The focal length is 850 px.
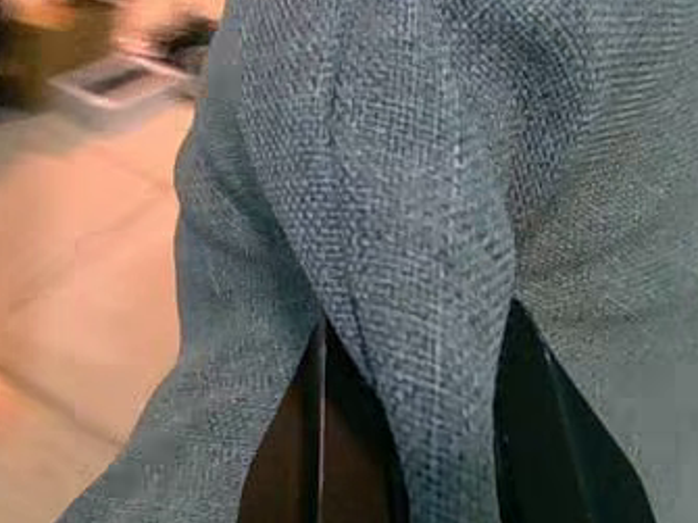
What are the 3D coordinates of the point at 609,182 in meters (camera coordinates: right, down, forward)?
(0.036, -0.011, 0.116)

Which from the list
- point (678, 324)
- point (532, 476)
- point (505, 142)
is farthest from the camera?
point (678, 324)

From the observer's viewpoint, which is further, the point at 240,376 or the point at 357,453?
the point at 240,376

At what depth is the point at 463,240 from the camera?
0.080 metres

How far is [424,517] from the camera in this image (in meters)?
0.074

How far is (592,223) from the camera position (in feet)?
0.388

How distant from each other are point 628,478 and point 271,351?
0.165ft

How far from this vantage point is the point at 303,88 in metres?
0.093

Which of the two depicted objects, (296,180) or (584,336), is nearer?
(296,180)

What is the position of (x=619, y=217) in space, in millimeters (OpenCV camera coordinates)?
(39, -6, 122)

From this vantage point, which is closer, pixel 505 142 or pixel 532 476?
pixel 532 476

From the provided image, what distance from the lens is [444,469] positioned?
0.074m

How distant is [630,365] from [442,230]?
0.229ft

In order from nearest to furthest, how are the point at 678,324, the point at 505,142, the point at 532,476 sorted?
the point at 532,476 < the point at 505,142 < the point at 678,324

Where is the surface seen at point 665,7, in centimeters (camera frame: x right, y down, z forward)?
(4.2, -3.4, 10.9)

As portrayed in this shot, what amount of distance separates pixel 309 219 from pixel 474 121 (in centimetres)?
2.0

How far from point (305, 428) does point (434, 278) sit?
0.058ft

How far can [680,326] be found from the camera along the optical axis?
0.474 feet

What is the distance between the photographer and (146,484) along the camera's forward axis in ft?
0.365

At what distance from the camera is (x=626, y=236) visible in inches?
4.91

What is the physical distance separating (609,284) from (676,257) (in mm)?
19

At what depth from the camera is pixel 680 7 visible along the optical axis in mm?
111
